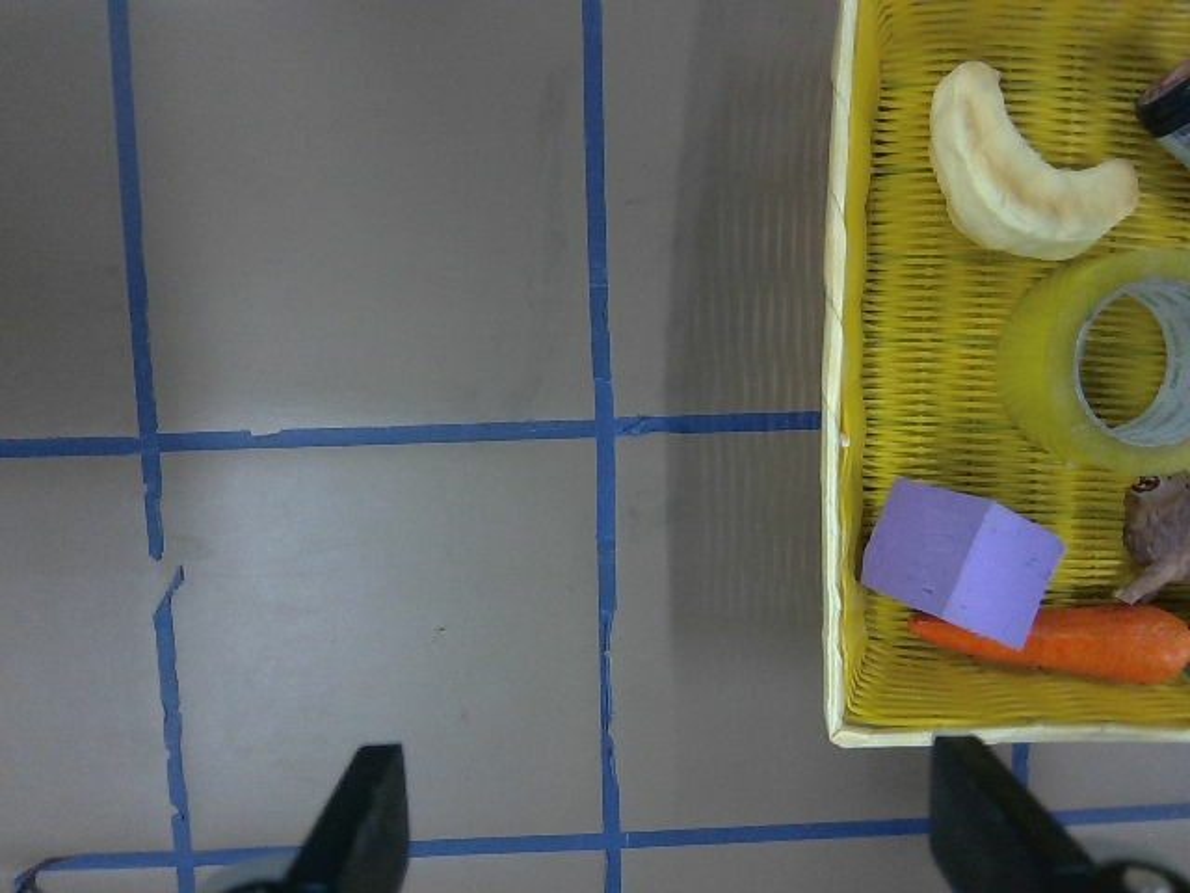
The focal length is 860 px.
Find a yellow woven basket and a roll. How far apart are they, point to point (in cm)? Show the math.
Yellow woven basket: at (919, 302), depth ≈ 45.8 cm
Roll: at (1044, 343), depth ≈ 41.9 cm
Difference across the image ≈ 5.3 cm
Depth difference = 45.8 - 41.9 = 3.9 cm
Distance = √(difference across the image² + depth difference²) = √(5.3² + 3.9²) = 6.6 cm
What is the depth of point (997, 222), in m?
0.412
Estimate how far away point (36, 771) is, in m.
0.483
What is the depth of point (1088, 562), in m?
0.479
